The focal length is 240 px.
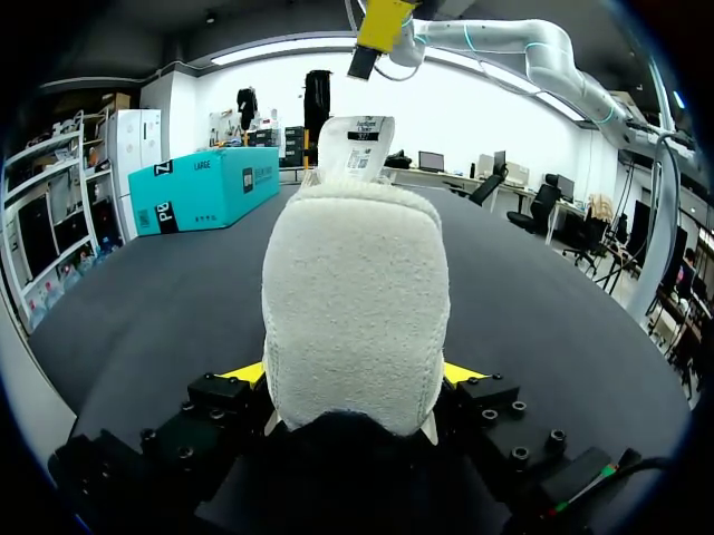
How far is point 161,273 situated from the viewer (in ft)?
0.80

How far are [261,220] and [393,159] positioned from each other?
2460 mm

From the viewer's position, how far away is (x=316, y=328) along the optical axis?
0.06 metres

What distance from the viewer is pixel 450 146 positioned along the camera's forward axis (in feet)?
9.00

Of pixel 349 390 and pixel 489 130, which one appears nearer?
pixel 349 390

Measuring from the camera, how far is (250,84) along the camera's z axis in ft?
7.61

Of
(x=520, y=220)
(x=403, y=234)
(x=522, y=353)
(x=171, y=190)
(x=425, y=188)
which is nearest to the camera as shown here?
(x=403, y=234)

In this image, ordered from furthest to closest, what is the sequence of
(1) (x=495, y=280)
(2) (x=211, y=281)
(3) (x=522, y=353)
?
(1) (x=495, y=280) > (2) (x=211, y=281) > (3) (x=522, y=353)

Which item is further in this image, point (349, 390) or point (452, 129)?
point (452, 129)

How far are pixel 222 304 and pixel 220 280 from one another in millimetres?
52

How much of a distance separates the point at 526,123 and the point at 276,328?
440.7cm

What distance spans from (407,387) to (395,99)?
3.40 meters

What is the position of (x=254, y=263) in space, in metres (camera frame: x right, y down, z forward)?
(-0.125, -0.012, 0.277)

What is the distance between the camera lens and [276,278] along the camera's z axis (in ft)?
0.21

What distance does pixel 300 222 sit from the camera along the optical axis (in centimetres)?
6.4

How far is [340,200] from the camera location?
0.210 feet

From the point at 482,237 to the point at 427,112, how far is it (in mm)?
3098

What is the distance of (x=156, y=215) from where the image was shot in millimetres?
368

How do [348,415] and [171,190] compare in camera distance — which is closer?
[348,415]

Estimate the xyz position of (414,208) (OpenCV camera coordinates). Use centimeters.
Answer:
(1.7, -1.8, 6.4)

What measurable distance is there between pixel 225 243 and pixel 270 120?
320.4cm

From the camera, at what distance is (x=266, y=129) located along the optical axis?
2.32 meters

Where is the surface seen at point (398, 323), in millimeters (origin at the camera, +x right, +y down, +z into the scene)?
(12, 14, 63)
